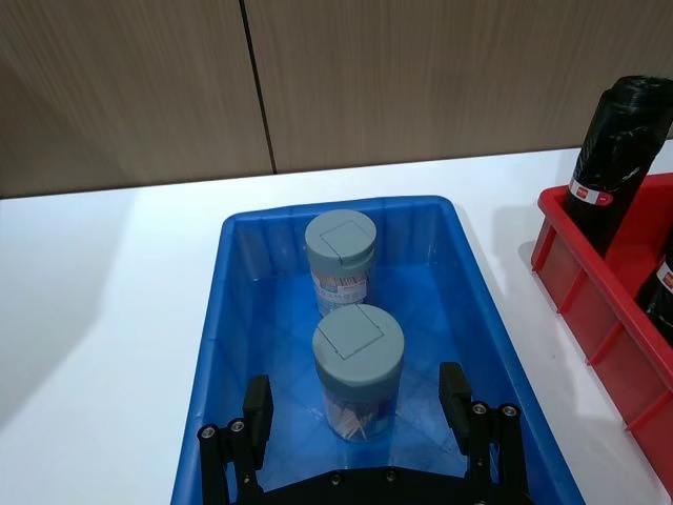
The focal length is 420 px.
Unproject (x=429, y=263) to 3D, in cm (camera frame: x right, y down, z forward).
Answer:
(7.8, 1.4, 35.5)

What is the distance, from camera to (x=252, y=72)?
399 mm

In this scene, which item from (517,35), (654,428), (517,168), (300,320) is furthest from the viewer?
(517,168)

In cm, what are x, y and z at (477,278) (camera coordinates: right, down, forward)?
(8.8, 2.0, 26.1)

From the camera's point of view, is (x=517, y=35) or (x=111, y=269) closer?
(x=111, y=269)

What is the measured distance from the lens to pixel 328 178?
1.524ft

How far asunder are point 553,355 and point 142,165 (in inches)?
17.13

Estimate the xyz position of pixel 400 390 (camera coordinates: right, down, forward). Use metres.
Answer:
(0.042, 0.097, 0.279)

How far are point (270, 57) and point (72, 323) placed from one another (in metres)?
0.291

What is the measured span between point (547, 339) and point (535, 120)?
27.4 cm

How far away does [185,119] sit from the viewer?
1.387 feet

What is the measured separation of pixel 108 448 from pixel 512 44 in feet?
1.577

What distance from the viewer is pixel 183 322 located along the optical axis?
332 millimetres

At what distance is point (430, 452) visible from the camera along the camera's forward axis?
0.820ft

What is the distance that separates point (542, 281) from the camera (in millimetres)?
348

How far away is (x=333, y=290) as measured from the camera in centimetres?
27.7

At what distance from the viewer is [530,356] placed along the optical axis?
0.980ft

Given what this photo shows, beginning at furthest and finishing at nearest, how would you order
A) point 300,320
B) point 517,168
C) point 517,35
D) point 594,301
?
1. point 517,168
2. point 517,35
3. point 300,320
4. point 594,301

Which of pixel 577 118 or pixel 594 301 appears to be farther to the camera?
pixel 577 118

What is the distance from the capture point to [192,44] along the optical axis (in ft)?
1.237

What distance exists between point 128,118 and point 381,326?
1.158 ft

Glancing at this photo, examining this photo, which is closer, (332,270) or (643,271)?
(332,270)
